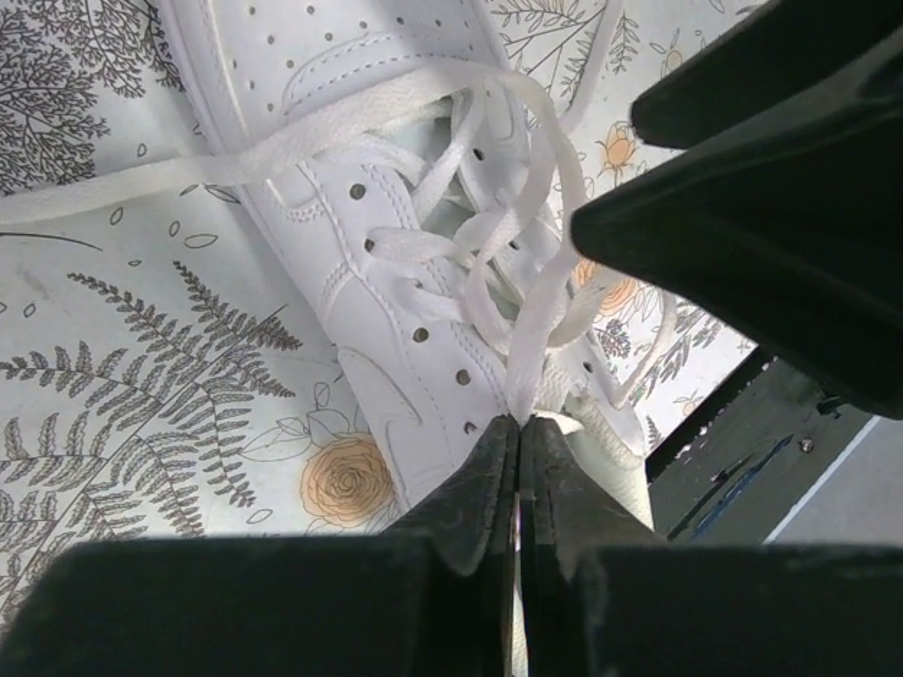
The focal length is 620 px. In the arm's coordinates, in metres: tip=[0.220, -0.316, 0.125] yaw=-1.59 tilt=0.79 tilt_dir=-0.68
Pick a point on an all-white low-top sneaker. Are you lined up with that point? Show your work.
All-white low-top sneaker: pixel (361, 100)
Spot straight below the gripper: (377, 331)
Error right in the image ≈ -0.023 m
Error up in the image ≈ 0.076 m
Image right, in the arm's axes = (cos(yaw), sin(yaw)) = (cos(-1.59), sin(-1.59)) = (-0.019, -1.000)
Image up, in the arm's axes = (-sin(yaw), cos(yaw)) = (1.000, -0.019)
Move = error right × image right + error up × image up = -0.023 × (-0.019, -1.000) + 0.076 × (1.000, -0.019) = (0.076, 0.022) m
New position = tip + move = (0.220, -0.316) + (0.076, 0.022) = (0.296, -0.294) m
Distance to move = √(0.076² + 0.022²) = 0.079 m
Lined up (within 0.02 m)? 0.079 ≥ 0.02, so no
